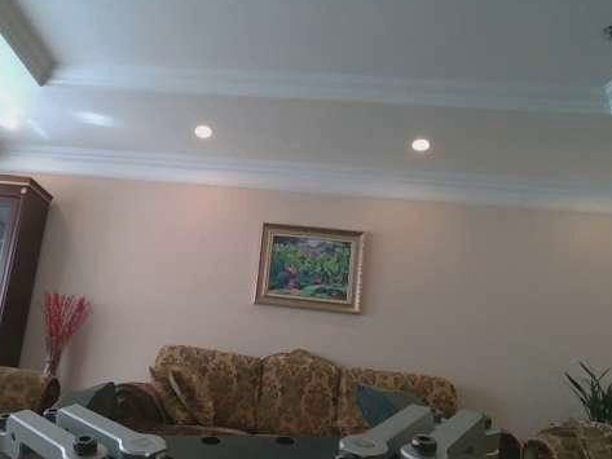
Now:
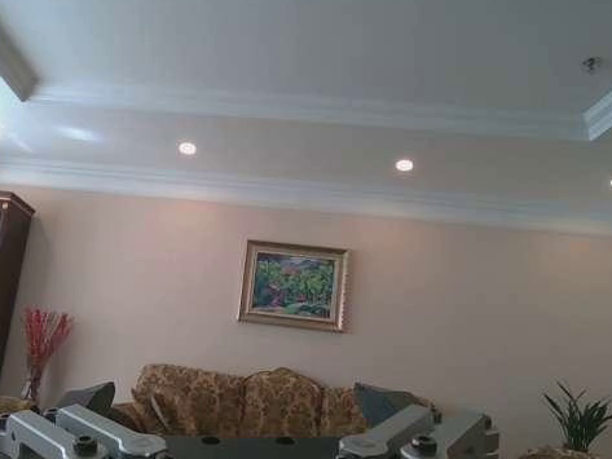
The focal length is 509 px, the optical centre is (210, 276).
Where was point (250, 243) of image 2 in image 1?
[266, 227]
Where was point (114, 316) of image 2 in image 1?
[131, 299]
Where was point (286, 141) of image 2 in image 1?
[301, 122]
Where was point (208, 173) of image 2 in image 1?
[224, 158]
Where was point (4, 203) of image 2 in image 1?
[23, 188]
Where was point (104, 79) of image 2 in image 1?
[120, 61]
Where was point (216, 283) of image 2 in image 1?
[232, 266]
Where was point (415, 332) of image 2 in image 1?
[433, 314]
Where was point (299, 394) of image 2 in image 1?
[316, 375]
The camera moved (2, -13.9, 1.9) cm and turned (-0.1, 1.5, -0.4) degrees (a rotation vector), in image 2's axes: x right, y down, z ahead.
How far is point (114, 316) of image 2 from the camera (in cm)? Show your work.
In image 1: (131, 299)
Lens distortion: small
With the camera's turn undone = (131, 299) rotated by (0.1, -1.5, 0.4) degrees = (117, 298)
Disparity in y = 298 - 316 = -18 px
Pixels from centre = 298 - 276 = 22 px
Depth = (focal length * move down - pixels from centre * move ahead) / disparity = (509 * (-13.9) - 22 * 1.9) / (-18) = (-7075.1 - 41.8) / (-18) = -7116.9 / (-18) = 395.4 cm
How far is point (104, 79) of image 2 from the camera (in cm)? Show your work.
In image 1: (120, 61)
Lens distortion: small
With the camera's turn undone = (120, 61) rotated by (0.1, -1.5, 0.4) degrees = (108, 58)
Disparity in y = 58 - 79 = -21 px
Pixels from centre = 58 - 276 = -218 px
Depth = (focal length * move down - pixels from centre * move ahead) / disparity = (509 * (-13.9) - (-218) * 1.9) / (-21) = (-7075.1 - (-414.2)) / (-21) = -6660.9 / (-21) = 317.2 cm
